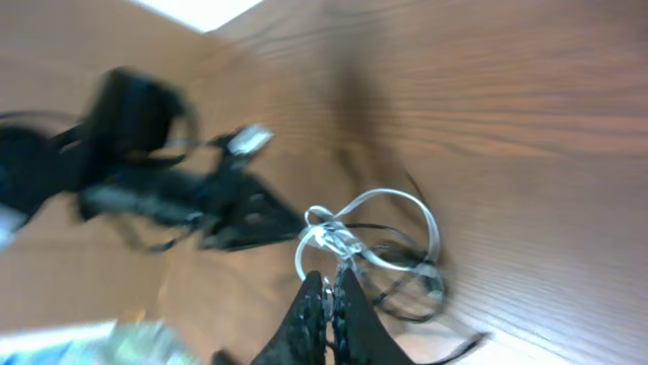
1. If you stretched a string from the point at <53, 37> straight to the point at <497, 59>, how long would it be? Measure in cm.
85.2
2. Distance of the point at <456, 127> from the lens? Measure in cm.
35.4
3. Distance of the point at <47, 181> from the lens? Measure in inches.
9.1
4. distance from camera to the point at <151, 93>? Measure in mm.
277
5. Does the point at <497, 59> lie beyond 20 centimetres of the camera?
yes
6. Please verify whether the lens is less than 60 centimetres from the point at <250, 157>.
yes
